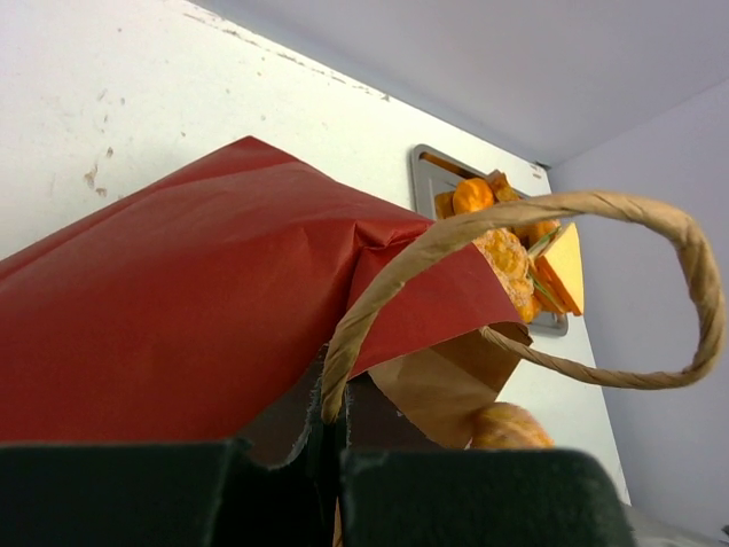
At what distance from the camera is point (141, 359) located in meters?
0.14

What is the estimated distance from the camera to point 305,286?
0.16 meters

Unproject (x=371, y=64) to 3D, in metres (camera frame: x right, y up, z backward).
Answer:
(0.011, 0.293, -0.627)

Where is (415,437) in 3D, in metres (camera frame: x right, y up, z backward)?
(0.009, -0.030, -0.080)

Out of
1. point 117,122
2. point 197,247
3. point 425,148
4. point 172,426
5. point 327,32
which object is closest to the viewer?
point 172,426

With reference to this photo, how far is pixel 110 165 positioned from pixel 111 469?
1.316 ft

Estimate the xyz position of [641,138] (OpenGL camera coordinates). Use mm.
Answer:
(524, 256, -830)

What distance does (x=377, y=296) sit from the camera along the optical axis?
3.84 inches

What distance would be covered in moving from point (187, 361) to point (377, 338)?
6.4 cm

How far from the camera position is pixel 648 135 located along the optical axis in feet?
2.69

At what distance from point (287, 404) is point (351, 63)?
60.5cm

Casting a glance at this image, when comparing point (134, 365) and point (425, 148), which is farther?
point (425, 148)

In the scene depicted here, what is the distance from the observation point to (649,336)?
777mm

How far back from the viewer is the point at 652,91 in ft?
2.45

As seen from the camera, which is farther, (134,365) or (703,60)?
(703,60)

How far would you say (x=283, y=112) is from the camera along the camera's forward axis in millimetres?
509

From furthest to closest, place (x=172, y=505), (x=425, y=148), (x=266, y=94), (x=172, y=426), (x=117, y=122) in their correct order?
(x=425, y=148) > (x=266, y=94) > (x=117, y=122) > (x=172, y=426) > (x=172, y=505)

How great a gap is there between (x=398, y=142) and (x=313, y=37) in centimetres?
17.3

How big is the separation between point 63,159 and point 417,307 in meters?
0.34

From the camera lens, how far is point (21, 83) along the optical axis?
34.7 centimetres

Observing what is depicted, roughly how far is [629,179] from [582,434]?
48.3 centimetres

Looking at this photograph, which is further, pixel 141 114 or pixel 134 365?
pixel 141 114

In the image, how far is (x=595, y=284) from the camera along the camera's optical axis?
2.827 ft
